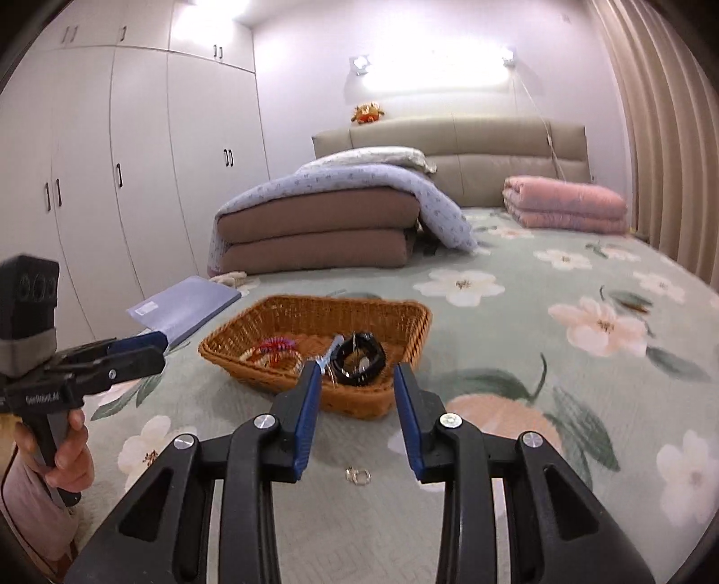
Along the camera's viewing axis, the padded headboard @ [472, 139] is 139cm out.
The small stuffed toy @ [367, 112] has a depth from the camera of 157cm.
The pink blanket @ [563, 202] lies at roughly 90cm from the camera.
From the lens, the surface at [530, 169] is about 132cm away.
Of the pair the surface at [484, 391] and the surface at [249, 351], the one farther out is the surface at [249, 351].
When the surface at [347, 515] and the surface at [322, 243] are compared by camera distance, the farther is the surface at [322, 243].
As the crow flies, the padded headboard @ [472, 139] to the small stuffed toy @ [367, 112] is 72cm.
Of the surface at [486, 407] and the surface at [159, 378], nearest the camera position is the surface at [486, 407].
